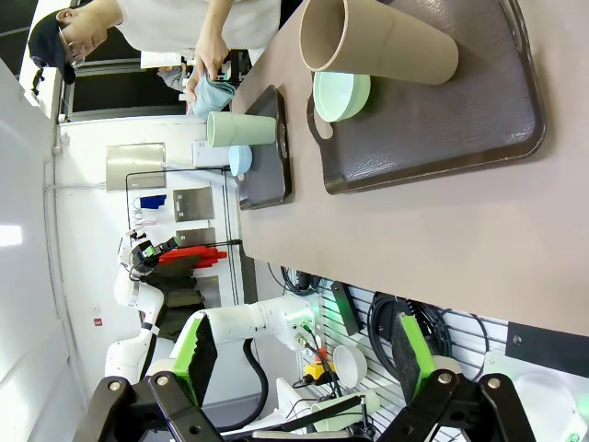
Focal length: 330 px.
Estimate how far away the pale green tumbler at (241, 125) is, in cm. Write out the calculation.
Actual size ≈ 7.2 cm
Opposite edges: (241, 114), (241, 145)
Size in pixels = 145 − 114 = 31 px
Distance = focal length × actual size ÷ size in pixels = 330 × 7.2 ÷ 31 = 76.6 cm
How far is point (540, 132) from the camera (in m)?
0.231
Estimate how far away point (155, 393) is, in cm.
8.5
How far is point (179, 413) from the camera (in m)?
0.078
